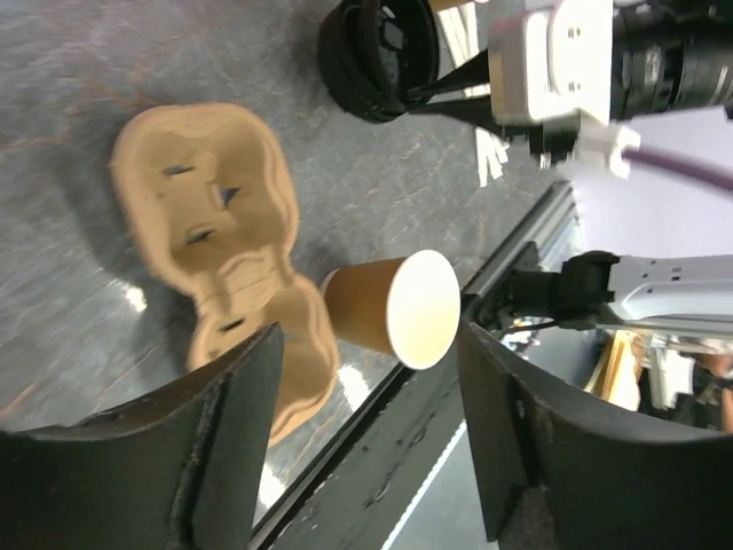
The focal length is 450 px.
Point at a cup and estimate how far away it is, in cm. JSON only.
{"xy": [395, 306], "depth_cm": 30.9}
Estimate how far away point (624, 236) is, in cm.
81.4
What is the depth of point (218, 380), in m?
0.094
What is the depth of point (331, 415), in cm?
39.2
